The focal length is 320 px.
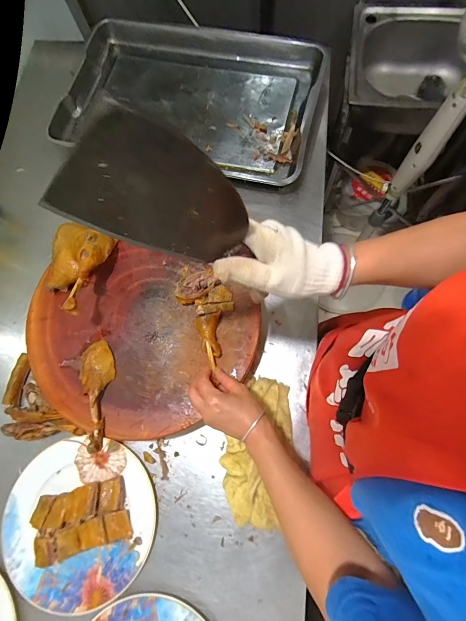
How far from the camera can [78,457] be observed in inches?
22.06

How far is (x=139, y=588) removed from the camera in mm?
498

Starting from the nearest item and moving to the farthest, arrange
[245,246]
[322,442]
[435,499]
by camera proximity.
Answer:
1. [435,499]
2. [245,246]
3. [322,442]

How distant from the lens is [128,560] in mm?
508

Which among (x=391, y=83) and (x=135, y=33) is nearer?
(x=135, y=33)

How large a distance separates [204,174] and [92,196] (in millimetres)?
75

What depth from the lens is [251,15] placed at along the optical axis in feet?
3.240

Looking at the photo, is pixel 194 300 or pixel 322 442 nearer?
pixel 322 442

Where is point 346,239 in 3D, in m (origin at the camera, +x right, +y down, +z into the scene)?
(0.517, -0.323, 1.441)

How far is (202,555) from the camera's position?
20.29 inches

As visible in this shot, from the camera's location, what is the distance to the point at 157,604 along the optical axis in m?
0.486

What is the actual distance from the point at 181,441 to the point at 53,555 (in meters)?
0.254

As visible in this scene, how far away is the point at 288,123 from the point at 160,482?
0.787 metres

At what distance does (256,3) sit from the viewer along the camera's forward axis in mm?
937

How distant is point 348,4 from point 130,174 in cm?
109.6

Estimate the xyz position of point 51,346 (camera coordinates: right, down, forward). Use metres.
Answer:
(-0.314, 0.062, 0.546)

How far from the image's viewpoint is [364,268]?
1.094ft

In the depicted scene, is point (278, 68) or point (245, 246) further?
point (278, 68)

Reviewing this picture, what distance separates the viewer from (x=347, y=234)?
1.428 m

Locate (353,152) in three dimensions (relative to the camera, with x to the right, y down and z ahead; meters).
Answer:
(0.426, -0.557, 1.117)

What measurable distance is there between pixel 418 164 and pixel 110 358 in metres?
0.800

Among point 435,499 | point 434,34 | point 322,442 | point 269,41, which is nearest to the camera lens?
point 435,499

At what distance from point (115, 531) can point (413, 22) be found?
1.327 metres
